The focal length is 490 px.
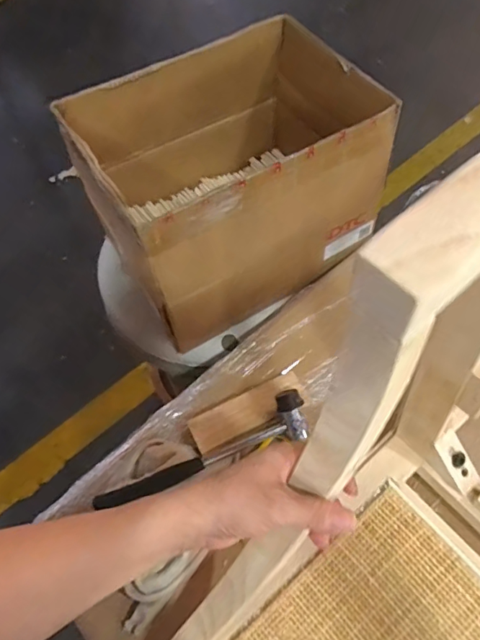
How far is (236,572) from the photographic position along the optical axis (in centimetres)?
49.5

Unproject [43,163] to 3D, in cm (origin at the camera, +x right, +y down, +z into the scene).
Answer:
(-84.1, -67.1, 210.8)

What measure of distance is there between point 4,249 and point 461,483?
1.838 metres

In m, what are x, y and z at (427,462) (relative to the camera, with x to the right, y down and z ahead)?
(0.216, 0.164, 0.568)

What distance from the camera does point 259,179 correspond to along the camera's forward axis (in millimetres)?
610

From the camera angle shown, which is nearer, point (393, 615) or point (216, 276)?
point (393, 615)

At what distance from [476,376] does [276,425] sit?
0.983 feet

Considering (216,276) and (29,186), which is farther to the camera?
(29,186)

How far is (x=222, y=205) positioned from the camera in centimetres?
60.0

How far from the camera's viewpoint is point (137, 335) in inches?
35.50

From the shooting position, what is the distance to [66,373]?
5.123 feet

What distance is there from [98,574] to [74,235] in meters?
1.647

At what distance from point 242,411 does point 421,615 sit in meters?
0.304

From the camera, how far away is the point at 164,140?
823 millimetres

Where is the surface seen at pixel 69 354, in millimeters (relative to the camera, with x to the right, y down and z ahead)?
(-544, 112, 1571)

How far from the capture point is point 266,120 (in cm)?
92.0

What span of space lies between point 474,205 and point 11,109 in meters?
2.697

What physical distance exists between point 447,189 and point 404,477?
41.9 centimetres

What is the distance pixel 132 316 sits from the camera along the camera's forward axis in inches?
35.74

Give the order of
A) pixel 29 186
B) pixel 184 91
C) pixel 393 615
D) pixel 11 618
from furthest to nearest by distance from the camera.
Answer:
pixel 29 186 > pixel 184 91 > pixel 393 615 > pixel 11 618

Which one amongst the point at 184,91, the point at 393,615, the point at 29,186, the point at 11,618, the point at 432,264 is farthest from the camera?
the point at 29,186

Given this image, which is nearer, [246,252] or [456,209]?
[456,209]

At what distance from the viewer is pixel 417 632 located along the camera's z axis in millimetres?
501
